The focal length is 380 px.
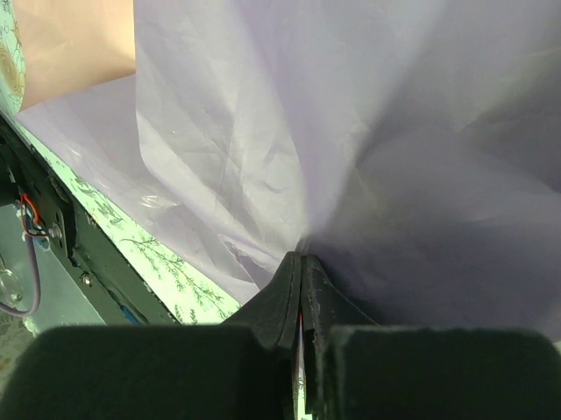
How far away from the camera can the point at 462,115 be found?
0.292 ft

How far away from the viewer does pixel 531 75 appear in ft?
0.25

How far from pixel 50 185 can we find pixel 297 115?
0.933ft

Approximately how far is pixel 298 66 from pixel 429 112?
0.138 ft

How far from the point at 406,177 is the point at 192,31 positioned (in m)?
0.09

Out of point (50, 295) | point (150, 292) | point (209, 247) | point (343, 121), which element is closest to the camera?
point (343, 121)

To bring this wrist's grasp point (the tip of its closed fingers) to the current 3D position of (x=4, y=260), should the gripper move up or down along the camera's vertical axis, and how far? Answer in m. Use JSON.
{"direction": "down", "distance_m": 0.062}

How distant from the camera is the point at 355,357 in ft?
0.10

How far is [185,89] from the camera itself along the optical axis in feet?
0.47

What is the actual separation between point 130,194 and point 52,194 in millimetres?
180

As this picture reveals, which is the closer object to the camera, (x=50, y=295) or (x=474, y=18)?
(x=474, y=18)

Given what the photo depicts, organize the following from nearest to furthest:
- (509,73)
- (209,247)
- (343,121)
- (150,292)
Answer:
(509,73)
(343,121)
(209,247)
(150,292)

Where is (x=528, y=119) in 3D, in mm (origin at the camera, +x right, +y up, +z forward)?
(55, 20, 81)

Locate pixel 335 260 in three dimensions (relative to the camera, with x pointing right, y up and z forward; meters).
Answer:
(0.019, -0.017, 0.129)

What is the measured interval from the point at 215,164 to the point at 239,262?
0.148 feet

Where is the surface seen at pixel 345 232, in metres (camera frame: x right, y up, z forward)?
(0.021, -0.007, 0.123)

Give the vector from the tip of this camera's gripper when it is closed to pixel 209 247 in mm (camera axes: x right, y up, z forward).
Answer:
(-41, 3, 29)

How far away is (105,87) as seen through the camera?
19.2cm

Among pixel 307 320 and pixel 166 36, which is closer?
pixel 307 320

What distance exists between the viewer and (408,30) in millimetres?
89

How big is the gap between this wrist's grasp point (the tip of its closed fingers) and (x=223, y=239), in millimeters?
38

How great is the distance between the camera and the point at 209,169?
15.2cm

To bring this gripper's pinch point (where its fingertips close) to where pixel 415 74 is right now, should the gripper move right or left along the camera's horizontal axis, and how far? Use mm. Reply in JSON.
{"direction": "right", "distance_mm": 25}

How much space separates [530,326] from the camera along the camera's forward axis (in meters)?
0.10

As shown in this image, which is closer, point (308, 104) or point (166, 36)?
point (308, 104)

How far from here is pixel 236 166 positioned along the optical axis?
145 mm
